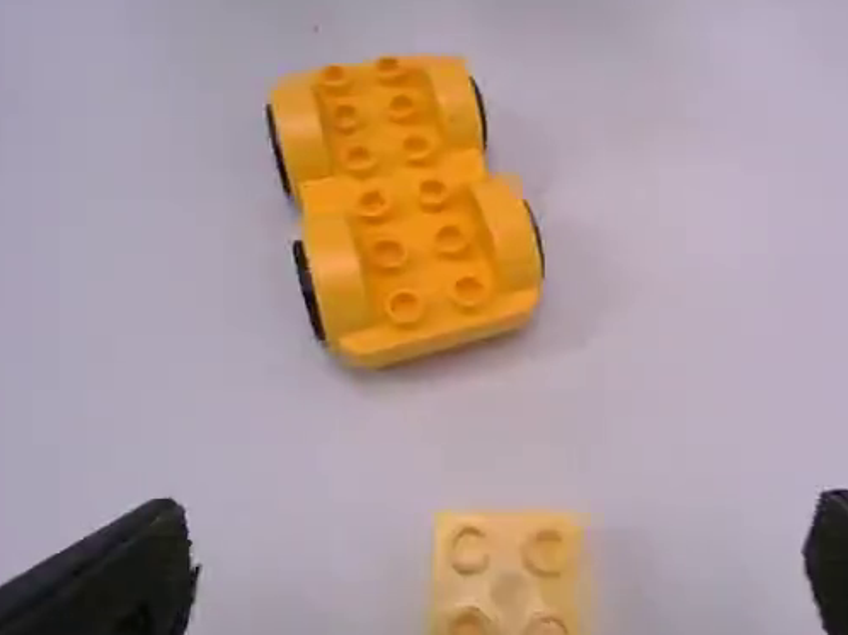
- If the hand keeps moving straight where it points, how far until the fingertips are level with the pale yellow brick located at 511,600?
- About 1 in, forward only.
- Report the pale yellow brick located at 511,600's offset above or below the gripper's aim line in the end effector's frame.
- It's 2 in down in the gripper's frame.
